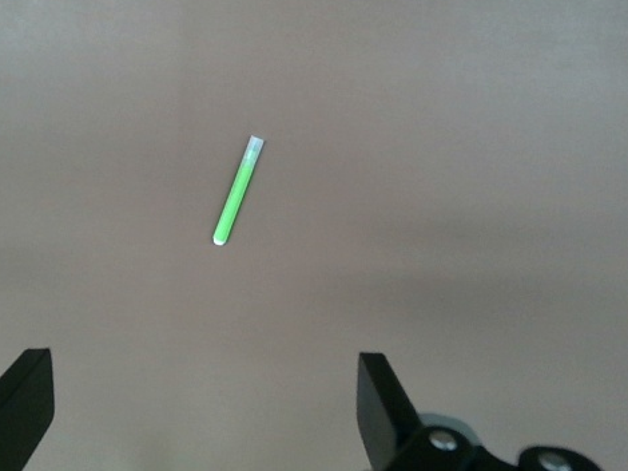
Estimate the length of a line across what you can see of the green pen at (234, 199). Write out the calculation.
Real size ≈ 13.1 cm
Endpoints: (218, 243), (257, 138)
Size in the image = √((257 − 218)² + (243 − 138)²) = 112 px
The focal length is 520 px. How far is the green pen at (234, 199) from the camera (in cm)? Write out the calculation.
Distance = focal length × real size / size in the image = 520 × 13.1 / 112 = 60.8 cm
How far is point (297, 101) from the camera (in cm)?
58.2
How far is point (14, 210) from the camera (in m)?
0.609
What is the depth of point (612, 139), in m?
0.584
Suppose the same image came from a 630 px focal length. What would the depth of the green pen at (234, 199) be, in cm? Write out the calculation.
Distance = focal length × real size / size in the image = 630 × 13.1 / 112 = 73.7 cm
